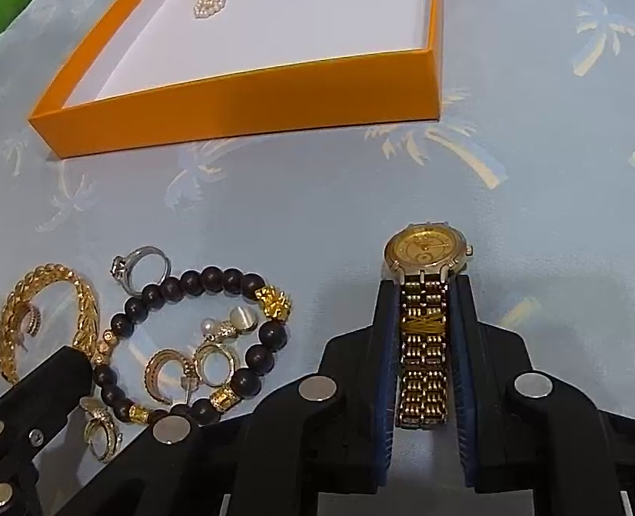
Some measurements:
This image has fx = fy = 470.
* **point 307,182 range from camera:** 0.167 metres
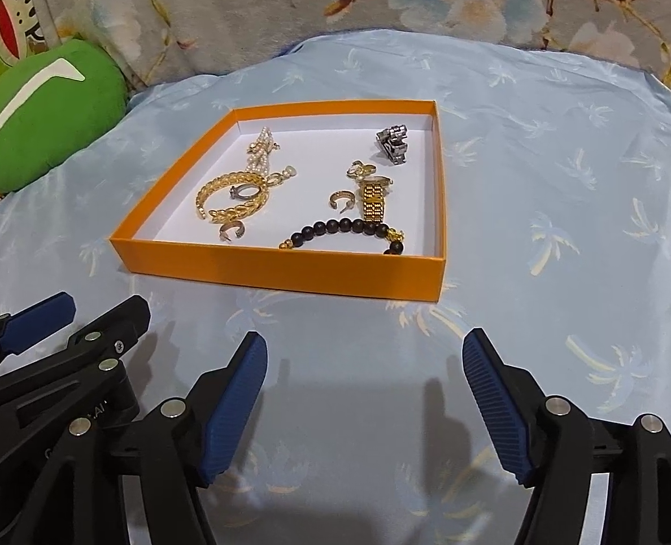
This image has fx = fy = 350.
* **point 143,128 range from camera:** 0.388 metres
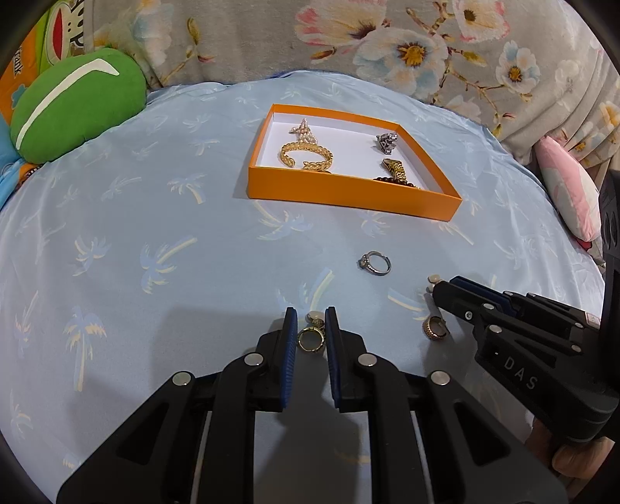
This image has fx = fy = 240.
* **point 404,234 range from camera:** 0.196 metres
